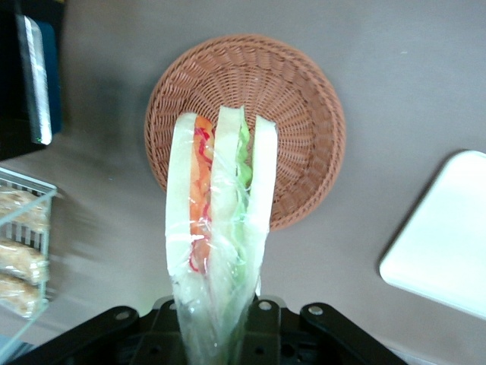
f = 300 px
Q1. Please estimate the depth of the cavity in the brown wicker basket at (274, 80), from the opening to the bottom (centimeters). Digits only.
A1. 4.2

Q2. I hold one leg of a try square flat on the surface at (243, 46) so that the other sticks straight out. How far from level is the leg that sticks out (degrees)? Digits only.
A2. 33

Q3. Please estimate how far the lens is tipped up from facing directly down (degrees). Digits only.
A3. 22

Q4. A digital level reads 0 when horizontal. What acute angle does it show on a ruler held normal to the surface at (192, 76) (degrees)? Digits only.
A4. 29

